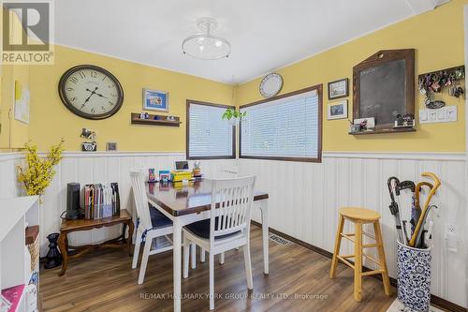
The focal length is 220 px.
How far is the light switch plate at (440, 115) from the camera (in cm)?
166.7
